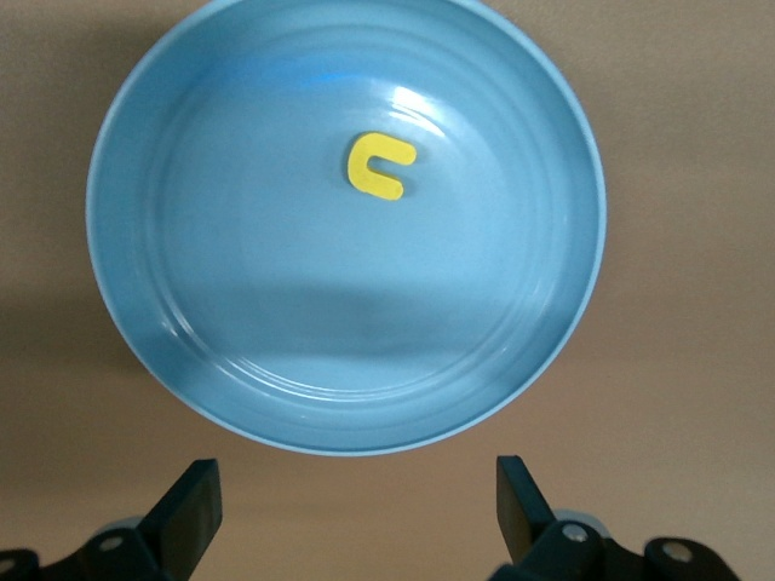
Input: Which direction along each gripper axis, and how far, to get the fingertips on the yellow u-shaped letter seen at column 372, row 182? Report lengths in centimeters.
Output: Right: 0.4 centimetres, up: 9.9 centimetres, forward: 2.7 centimetres
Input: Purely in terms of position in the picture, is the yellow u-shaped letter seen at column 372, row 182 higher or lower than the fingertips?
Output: Higher
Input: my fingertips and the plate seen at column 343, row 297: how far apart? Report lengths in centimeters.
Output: ~7.5 centimetres
